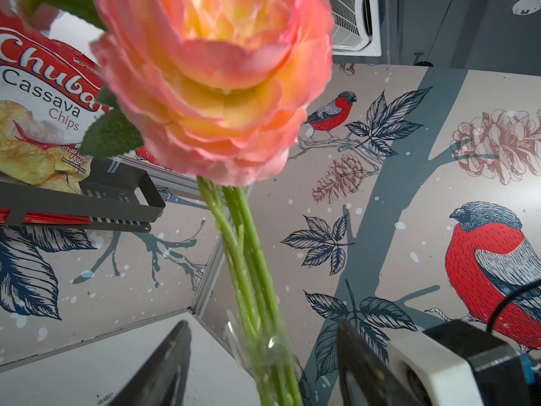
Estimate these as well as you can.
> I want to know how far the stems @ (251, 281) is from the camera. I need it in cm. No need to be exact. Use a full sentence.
Looking through the camera, the stems @ (251, 281) is about 10 cm away.
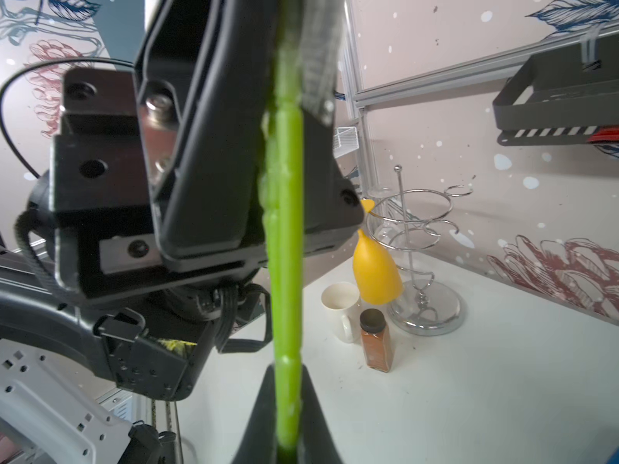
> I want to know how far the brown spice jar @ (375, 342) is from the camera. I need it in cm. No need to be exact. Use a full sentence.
Looking through the camera, the brown spice jar @ (375, 342) is about 47 cm away.
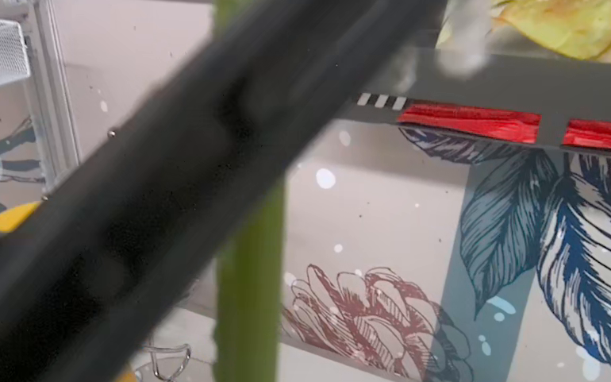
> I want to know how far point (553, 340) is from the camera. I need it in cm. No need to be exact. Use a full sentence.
Looking through the camera, point (553, 340) is about 60 cm away.
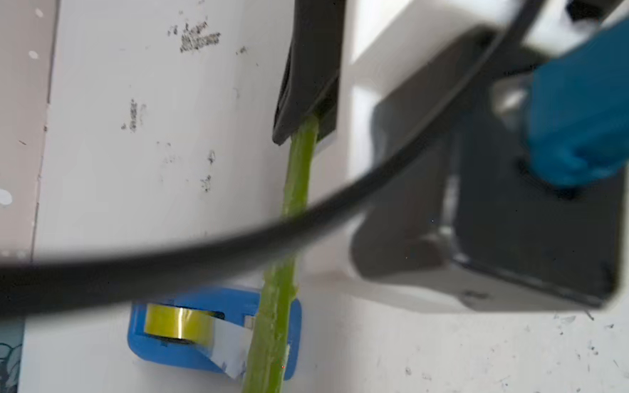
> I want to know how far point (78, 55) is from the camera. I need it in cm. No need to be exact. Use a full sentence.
Looking through the camera, point (78, 55) is about 52 cm away.
